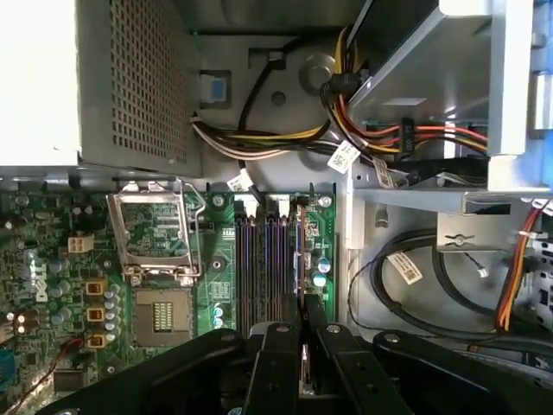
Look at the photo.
**If you stretched a string from point (x=476, y=92) straight to point (x=225, y=79), how long would it be in inches?**
~6.1in

**Is point (x=139, y=22) more distant from the camera than 2.5in? Answer yes or no.**
yes

**What depth does the camera see point (x=124, y=181) at in inches?**
~8.9in

**Please determine how far apart point (x=139, y=22) and point (x=538, y=166) are. Use inches.**
~5.4in

**Figure out whether point (x=476, y=92) or point (x=518, y=313) is nearer the camera.**
point (x=476, y=92)

**Guess how far point (x=512, y=357) is from the lens. Use inches.**
~9.6in

**Point (x=538, y=166) — depth in inches?**
~3.4in

